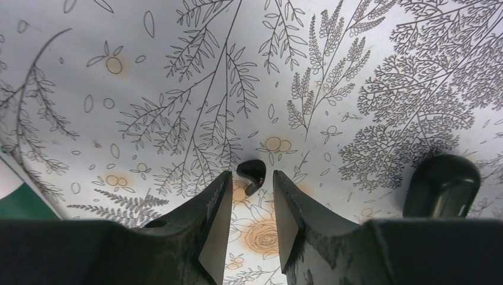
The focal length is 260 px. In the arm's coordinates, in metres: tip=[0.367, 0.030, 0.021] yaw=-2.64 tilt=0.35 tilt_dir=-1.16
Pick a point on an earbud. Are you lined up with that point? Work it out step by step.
Earbud: at (252, 169)
Going straight down, the gripper lands at: (252, 164)
Error right in the image ~ 0.001 m
Error up in the image ~ -0.003 m
Image right, in the arm's axes = (cos(yaw), sin(yaw)) = (cos(-2.64), sin(-2.64)) = (-0.877, -0.481)
Image up, in the arm's axes = (-sin(yaw), cos(yaw)) = (0.481, -0.877)
Move = error right * image right + error up * image up = 0.001 * (-0.877, -0.481) + (-0.003) * (0.481, -0.877) = (-0.002, 0.002) m
New position = tip + move = (0.367, 0.030) + (-0.002, 0.002) = (0.365, 0.032) m
Distance to move = sqrt((-0.002)**2 + 0.002**2) = 0.003 m
Lined up (within 0.02 m)? 0.003 < 0.02, so yes
